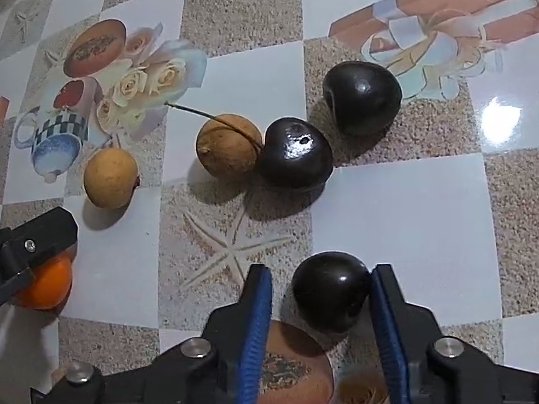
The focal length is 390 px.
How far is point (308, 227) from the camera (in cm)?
14.1
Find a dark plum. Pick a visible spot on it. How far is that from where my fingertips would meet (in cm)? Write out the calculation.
Where the fingertips would meet: pixel (319, 283), depth ≈ 12.9 cm
Dark plum: pixel (331, 291), depth ≈ 11.4 cm
Forward = object depth − fingertip depth = 11.4 − 12.9 = -1.5 cm
Right of the fingertips ≈ 0.4 cm
Down from the fingertips ≈ -0.1 cm
Distance = √(forward² + right² + down²) = √((-1.5)² + 0.4² + (-0.1)²) = 1.6 cm
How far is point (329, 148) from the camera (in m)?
0.135
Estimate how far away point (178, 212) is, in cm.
15.4
